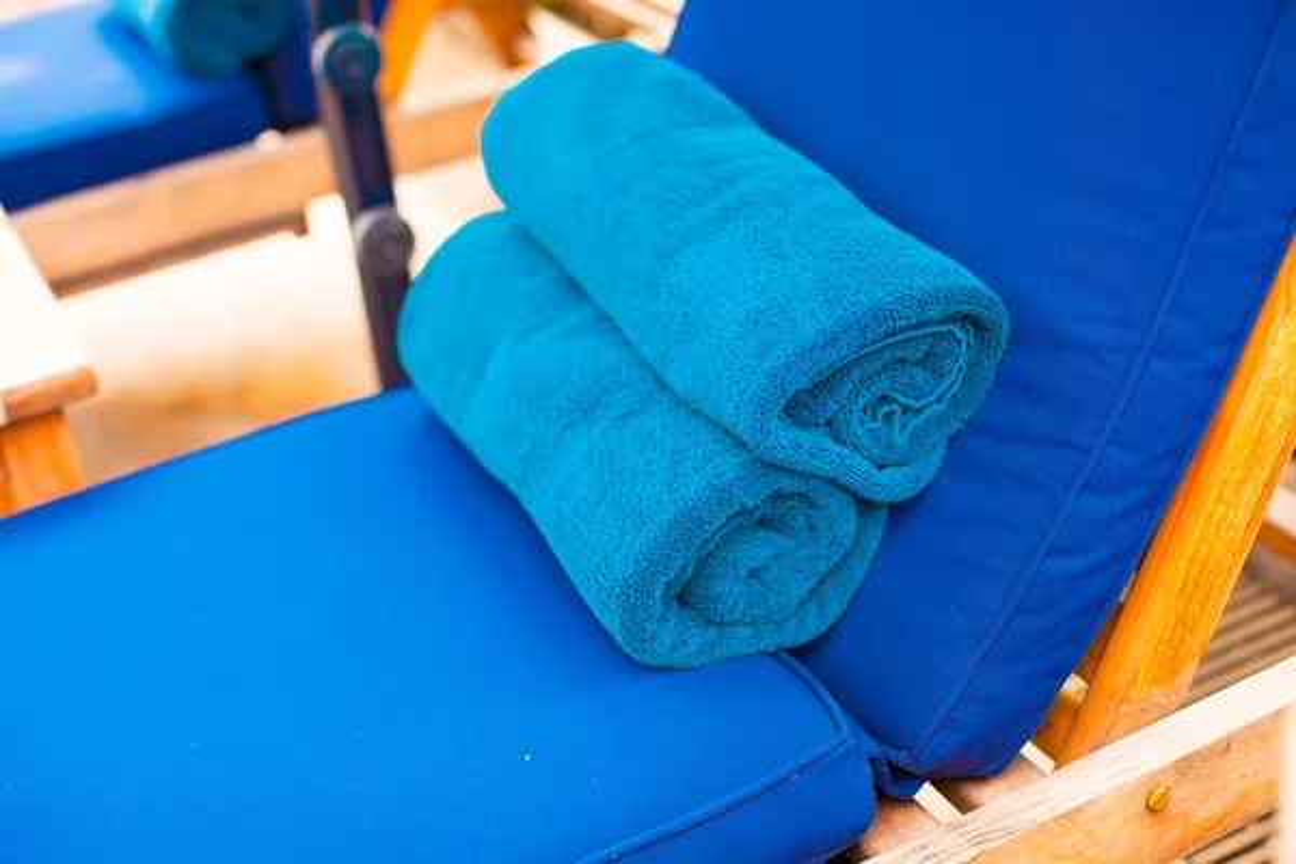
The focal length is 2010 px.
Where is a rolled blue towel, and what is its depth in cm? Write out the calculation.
Location: (746, 268)
Edges: (508, 91), (953, 433)
Span in the image = sqrt((953 - 508)**2 + (433 - 91)**2) = 561 px
Actual span ~ 33.0 cm
Distance = focal length * actual span / span in the image = 2010 * 33.0 / 561 = 118.2 cm
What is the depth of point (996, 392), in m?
1.196
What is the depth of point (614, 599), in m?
1.182
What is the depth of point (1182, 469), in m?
1.166
